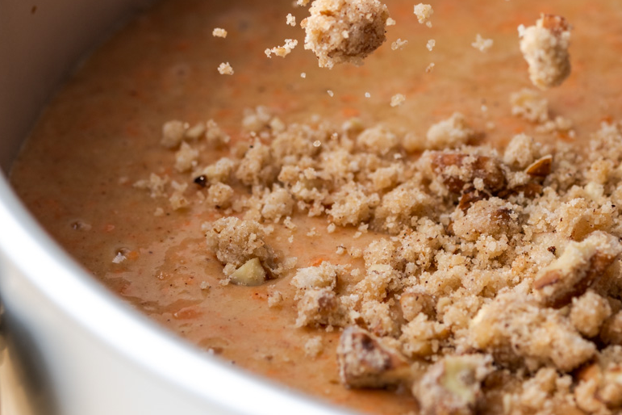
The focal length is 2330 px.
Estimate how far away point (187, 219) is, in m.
0.438
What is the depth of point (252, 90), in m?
0.476
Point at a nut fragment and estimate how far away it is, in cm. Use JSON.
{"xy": [576, 268], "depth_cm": 39.3}
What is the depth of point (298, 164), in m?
0.444
